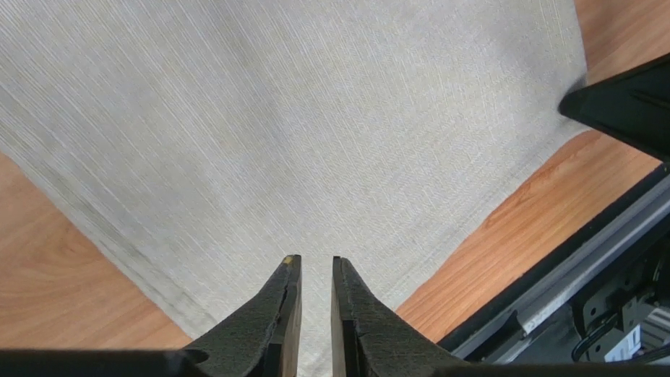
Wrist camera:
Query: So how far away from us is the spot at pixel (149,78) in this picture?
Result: Approximately 17.5cm.
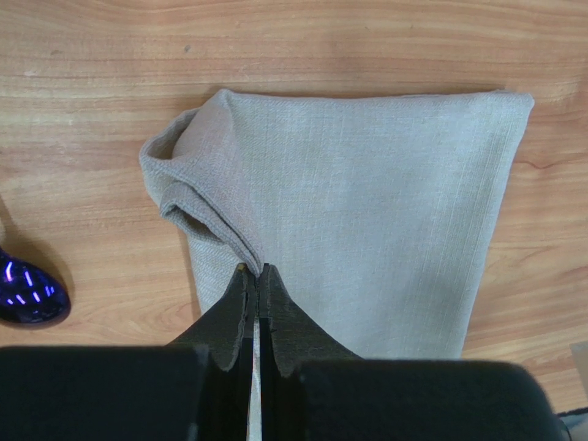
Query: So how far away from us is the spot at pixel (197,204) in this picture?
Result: Approximately 13.5cm.
